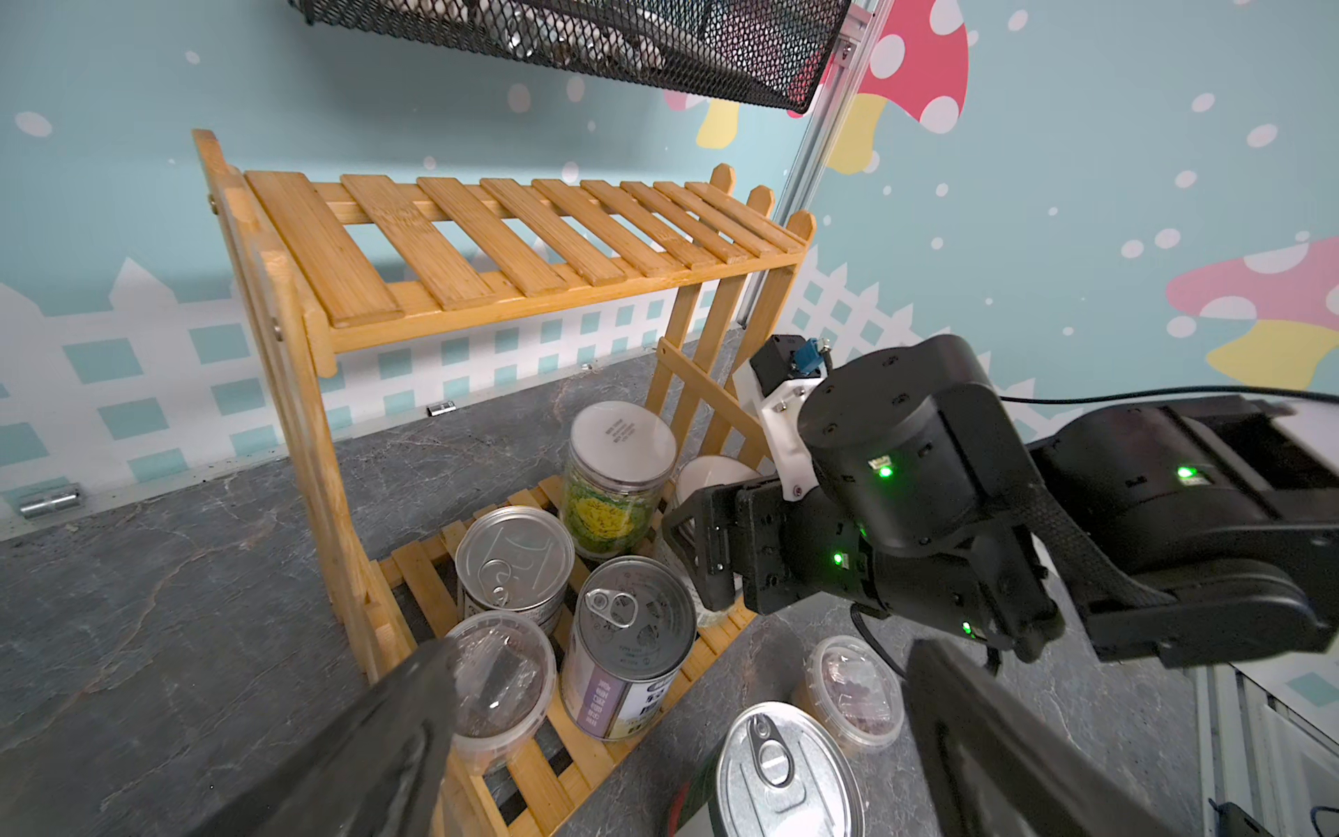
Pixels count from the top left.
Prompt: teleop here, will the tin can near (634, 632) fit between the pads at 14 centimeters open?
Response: yes

